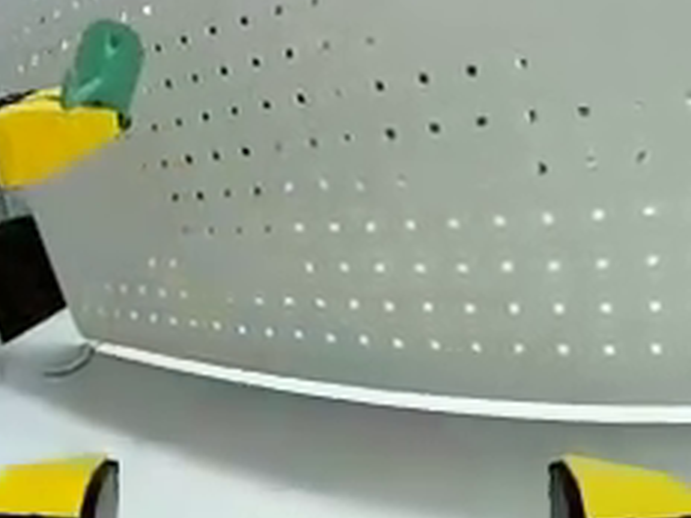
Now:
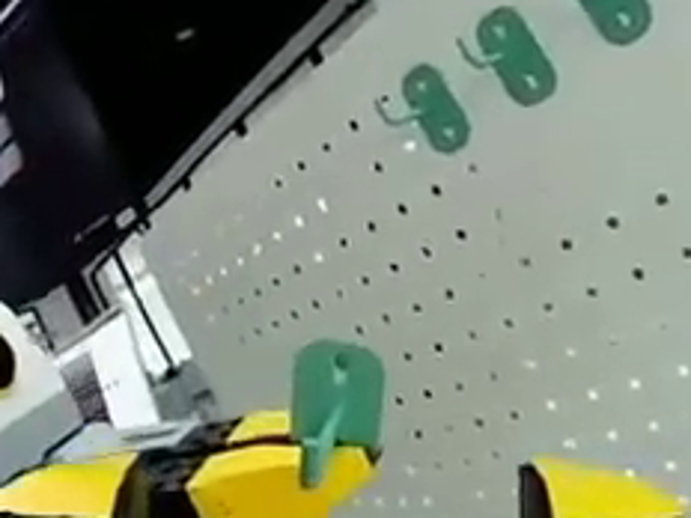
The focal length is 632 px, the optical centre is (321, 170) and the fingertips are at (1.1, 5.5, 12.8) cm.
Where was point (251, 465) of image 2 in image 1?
[32, 109]
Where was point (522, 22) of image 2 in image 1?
out of view
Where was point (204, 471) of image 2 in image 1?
out of view
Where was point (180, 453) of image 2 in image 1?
out of view
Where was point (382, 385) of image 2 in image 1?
[140, 67]
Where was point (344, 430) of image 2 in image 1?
[103, 92]
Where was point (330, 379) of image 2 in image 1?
[102, 53]
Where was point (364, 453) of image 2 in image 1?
[116, 118]
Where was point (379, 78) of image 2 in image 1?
out of view
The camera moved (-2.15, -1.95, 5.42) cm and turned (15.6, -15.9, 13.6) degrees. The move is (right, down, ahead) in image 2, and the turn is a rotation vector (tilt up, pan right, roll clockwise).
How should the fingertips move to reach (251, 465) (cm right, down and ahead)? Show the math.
In image 1: (32, 109)
Lens distortion: too large to triangulate
Estimated depth ≈ 15.5 cm
Right of the camera ≈ -1.9 cm
Down from the camera ≈ 7.9 cm
From the fingertips = (right, down, depth) − fingertips = (-1.9, 7.9, 15.5) − (1.1, 5.5, 12.8) = (-3.0, 2.4, 2.7) cm
Between the fingers? no
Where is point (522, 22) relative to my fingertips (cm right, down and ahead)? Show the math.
In image 1: out of view, so can't triangulate
Estimated depth ≈ 25.8 cm
Right of the camera ≈ 8.7 cm
Down from the camera ≈ -6.4 cm
From the fingertips = (right, down, depth) − fingertips = (8.7, -6.4, 25.8) − (1.1, 5.5, 12.8) = (7.6, -11.9, 13.0) cm
Between the fingers? no
